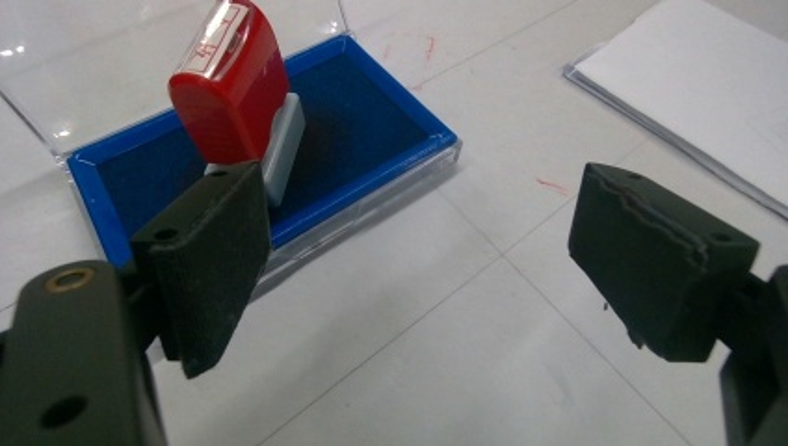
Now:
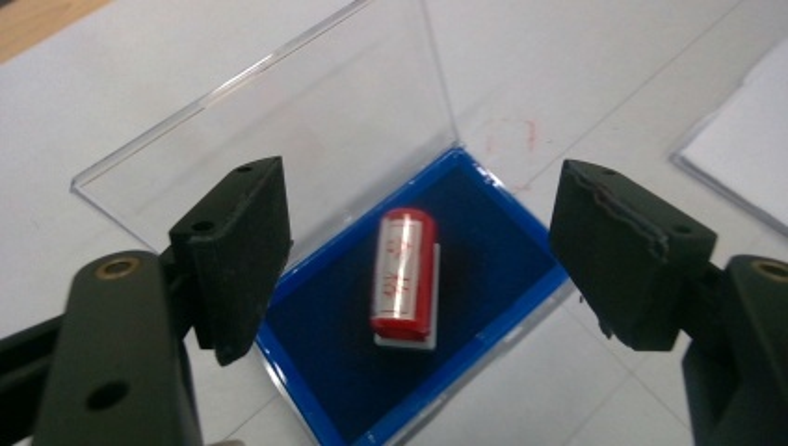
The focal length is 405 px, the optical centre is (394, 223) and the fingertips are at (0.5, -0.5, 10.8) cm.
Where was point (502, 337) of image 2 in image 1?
[359, 199]
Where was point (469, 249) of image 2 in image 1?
[339, 120]
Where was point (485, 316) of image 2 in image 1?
[343, 178]
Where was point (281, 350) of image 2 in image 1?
[103, 192]
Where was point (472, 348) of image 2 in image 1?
[322, 204]
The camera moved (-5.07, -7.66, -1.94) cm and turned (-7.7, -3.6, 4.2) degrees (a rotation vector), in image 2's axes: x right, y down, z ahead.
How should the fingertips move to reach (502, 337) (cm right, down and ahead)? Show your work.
Same point in image 1: (359, 199)
Lens distortion: small
Without the rotation = (359, 199) rotated by (7.7, 3.6, -4.2) degrees = (380, 146)
Shift in y = 146 - 337 = -191 px
Pixels from centre = 146 - 223 = -77 px
Depth = (focal length × move down - pixels from centre × move ahead) / shift = (405 × (-7.66) - (-77) × (-1.94)) / (-191) = (-3102.3 - 149.38) / (-191) = -3251.68 / (-191) = 17.0 cm
Right of the camera = (x - centre x) × depth / focal length = (502 - 394) × 17.0 / 405 = 4.5 cm
Down from the camera = (y - centre y) × depth / focal length = (337 - 223) × 17.0 / 405 = 4.8 cm
From the fingertips = (right, down, depth) - fingertips = (4.5, 4.8, 17.0) - (0.5, -0.5, 10.8) = (4.0, 5.3, 6.2) cm
Between the fingers? no
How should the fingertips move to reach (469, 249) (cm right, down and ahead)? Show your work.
Same point in image 1: (339, 120)
Lens distortion: small
Without the rotation = (339, 120) rotated by (7.7, 3.6, -4.2) degrees = (353, 64)
Shift in y = 64 - 249 = -185 px
Pixels from centre = 64 - 223 = -159 px
Depth = (focal length × move down - pixels from centre × move ahead) / shift = (405 × (-7.66) - (-159) × (-1.94)) / (-185) = (-3102.3 - 308.46) / (-185) = -3410.76 / (-185) = 18.4 cm
Right of the camera = (x - centre x) × depth / focal length = (469 - 394) × 18.4 / 405 = 3.4 cm
Down from the camera = (y - centre y) × depth / focal length = (249 - 223) × 18.4 / 405 = 1.2 cm
From the fingertips = (right, down, depth) - fingertips = (3.4, 1.2, 18.4) - (0.5, -0.5, 10.8) = (2.9, 1.7, 7.6) cm
Between the fingers? no
